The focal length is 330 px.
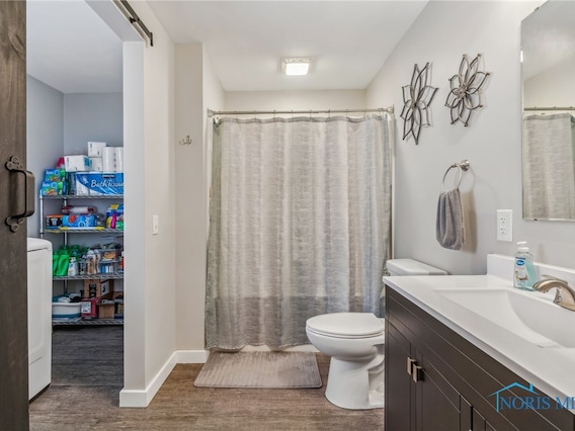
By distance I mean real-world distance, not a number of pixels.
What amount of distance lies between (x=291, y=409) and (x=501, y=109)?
1.88 metres

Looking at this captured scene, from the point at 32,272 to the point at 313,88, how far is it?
294 centimetres

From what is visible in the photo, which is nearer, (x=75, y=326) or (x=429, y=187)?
(x=429, y=187)

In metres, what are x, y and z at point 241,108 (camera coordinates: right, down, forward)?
(-0.51, -1.17, 3.62)

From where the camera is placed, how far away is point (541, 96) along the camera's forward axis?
1.20m

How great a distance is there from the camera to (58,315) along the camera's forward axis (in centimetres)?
335

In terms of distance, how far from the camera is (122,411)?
6.28 ft

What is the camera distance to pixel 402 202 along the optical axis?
8.28ft

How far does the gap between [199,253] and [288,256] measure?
0.69 m

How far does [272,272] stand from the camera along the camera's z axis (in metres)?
2.65

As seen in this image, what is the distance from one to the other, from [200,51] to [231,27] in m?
0.35

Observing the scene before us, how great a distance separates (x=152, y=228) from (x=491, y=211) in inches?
73.2

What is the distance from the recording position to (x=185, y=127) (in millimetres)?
2511

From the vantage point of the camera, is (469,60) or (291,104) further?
(291,104)

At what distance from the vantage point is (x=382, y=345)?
204 centimetres

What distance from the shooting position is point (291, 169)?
2644 millimetres

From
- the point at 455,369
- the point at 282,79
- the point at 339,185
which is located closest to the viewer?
the point at 455,369

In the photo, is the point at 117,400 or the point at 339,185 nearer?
the point at 117,400

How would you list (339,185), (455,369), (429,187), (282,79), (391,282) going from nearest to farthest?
(455,369) → (391,282) → (429,187) → (339,185) → (282,79)

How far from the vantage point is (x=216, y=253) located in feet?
8.58

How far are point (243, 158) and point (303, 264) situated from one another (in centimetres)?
97

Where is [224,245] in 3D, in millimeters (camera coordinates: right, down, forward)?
(-503, 236, 2621)

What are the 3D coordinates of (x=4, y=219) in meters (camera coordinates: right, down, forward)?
(-0.65, 0.01, 0.75)
